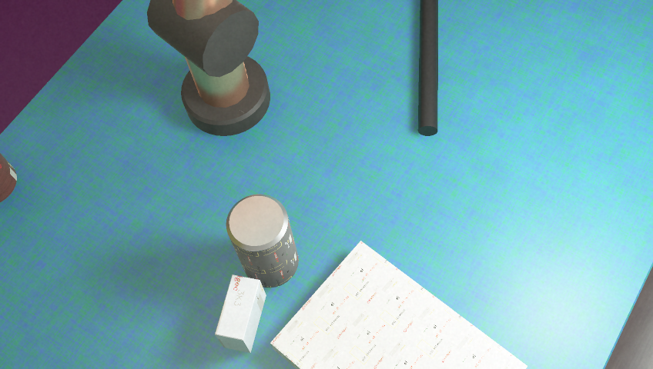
Looking at the box at (241,314) and the point at (301,116), what sits nearer the lens is the box at (241,314).
In this image, the depth of the point at (349,277) is roughly 34 inches.
From the look of it, the can at (263,239) is 31 inches from the camera.
In camera coordinates, the point at (300,114) has a depth of 40 inches.
The distance from the camera to the point at (333,263) comes out to 36 inches.
From the viewpoint of this photo, the point at (469,48) is 41 inches away.
Relative to the camera, the point at (272,226) sits at a depth of 32 inches.
